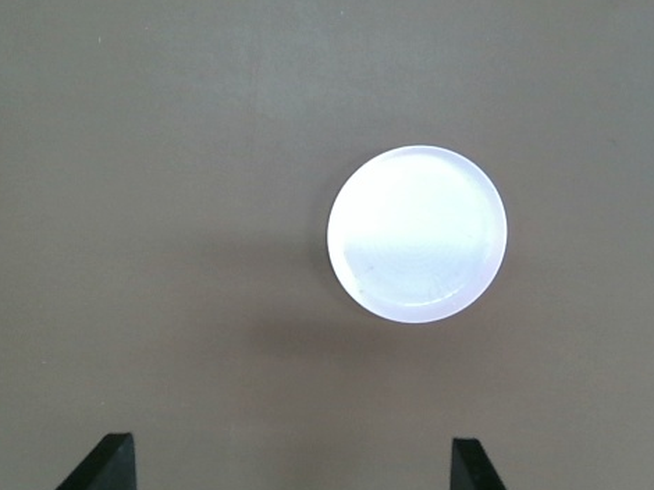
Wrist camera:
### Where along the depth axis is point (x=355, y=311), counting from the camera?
Approximately 58.5 cm.

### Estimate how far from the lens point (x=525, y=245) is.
Approximately 57.3 cm.

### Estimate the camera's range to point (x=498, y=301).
Approximately 58.4 cm.

